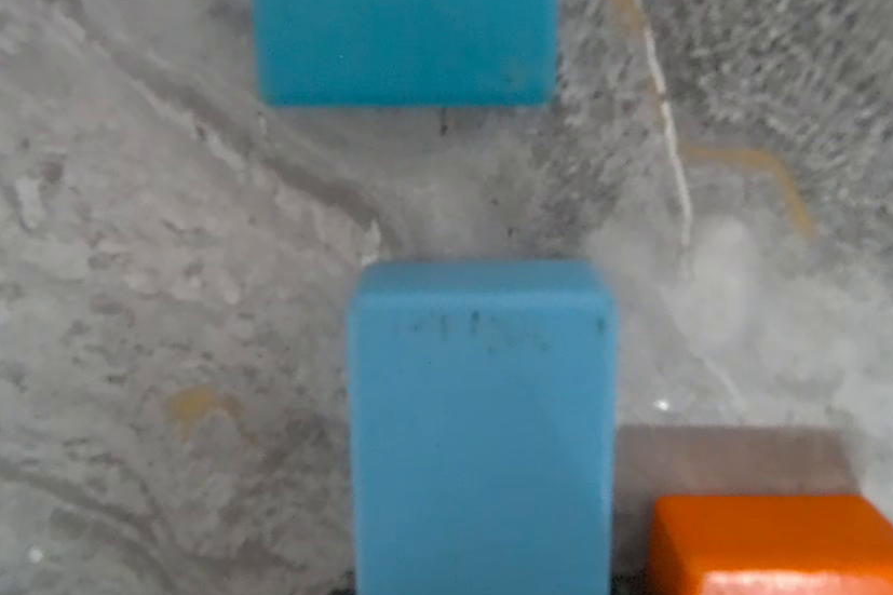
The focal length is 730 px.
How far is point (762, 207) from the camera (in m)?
0.087
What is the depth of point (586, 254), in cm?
8.7
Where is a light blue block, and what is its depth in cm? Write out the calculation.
Pixel: (474, 435)
Opposite edges: (356, 548), (609, 548)
Span in the image = 609 − 356 = 253 px
Actual span ≈ 2.7 cm
Depth = focal length × actual span ÷ span in the image = 730 × 2.7 ÷ 253 = 7.8 cm
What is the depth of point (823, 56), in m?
0.084
